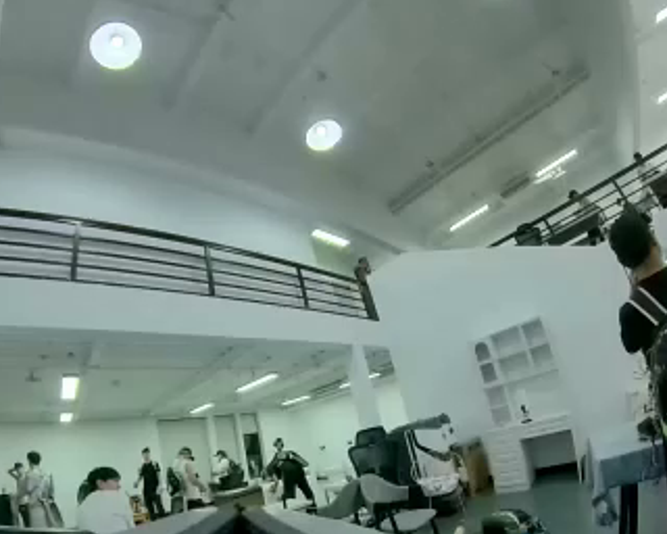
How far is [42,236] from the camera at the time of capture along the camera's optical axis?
8.016 ft

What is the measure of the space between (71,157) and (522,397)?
261.42 inches

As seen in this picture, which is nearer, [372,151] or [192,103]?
[192,103]

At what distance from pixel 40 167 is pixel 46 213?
1032 millimetres

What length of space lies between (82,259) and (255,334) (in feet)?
7.019

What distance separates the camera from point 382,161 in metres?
7.106

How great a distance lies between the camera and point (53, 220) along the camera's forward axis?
2527 millimetres

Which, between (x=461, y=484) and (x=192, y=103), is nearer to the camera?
(x=461, y=484)

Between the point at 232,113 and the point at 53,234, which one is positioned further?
the point at 232,113

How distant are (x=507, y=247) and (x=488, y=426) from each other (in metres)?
2.469

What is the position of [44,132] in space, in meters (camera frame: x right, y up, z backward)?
(-3.367, 1.958, -2.905)

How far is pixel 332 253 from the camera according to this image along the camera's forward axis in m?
8.216

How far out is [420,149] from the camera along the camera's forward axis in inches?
278.13

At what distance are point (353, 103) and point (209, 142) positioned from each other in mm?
2554

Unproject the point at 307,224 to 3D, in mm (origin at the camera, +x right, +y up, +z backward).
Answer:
(-500, 862, -6483)

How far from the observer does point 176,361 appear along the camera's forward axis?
3997mm

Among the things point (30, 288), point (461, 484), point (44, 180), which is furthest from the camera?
point (461, 484)

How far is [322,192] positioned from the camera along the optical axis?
6580 mm

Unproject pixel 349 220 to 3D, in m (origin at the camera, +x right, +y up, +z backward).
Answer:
(0.333, 0.976, -6.862)

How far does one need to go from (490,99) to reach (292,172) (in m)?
4.204

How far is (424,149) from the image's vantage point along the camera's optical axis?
23.242ft

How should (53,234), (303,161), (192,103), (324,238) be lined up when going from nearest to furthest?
1. (53,234)
2. (192,103)
3. (303,161)
4. (324,238)

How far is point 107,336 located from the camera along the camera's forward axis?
2.405 meters
